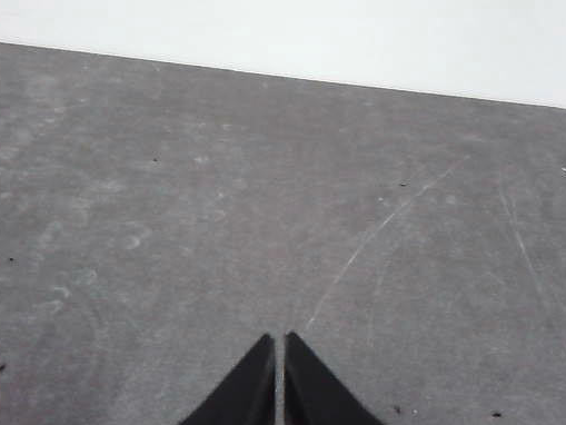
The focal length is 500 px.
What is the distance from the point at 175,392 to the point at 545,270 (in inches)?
11.30

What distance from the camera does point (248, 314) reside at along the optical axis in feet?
0.976

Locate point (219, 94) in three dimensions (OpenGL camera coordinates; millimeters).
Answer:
(-76, 142, -606)

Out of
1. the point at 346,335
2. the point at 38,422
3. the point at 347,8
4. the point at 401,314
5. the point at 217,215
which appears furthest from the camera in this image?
the point at 347,8

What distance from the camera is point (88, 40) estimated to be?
0.662 metres

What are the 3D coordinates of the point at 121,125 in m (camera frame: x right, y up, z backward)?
(-0.159, 0.086, -0.497)

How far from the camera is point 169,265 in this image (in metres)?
0.326

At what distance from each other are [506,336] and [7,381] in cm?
28.1

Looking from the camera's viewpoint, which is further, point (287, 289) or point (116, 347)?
point (287, 289)

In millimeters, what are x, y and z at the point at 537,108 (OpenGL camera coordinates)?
(357, 146, -718)

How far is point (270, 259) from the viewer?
345 millimetres

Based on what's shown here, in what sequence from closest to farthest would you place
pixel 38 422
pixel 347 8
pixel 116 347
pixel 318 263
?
pixel 38 422
pixel 116 347
pixel 318 263
pixel 347 8

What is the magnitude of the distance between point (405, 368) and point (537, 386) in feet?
0.245

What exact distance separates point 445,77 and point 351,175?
0.966 feet

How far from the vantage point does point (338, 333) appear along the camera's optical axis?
295mm

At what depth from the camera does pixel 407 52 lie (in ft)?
2.173

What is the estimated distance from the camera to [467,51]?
2.168 feet

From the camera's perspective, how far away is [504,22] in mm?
640

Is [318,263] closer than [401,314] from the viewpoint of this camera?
No

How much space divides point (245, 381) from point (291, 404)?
1.4cm

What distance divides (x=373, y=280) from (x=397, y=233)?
7.0 centimetres

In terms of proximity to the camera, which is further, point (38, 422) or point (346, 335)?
point (346, 335)

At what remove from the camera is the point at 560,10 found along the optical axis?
630 mm
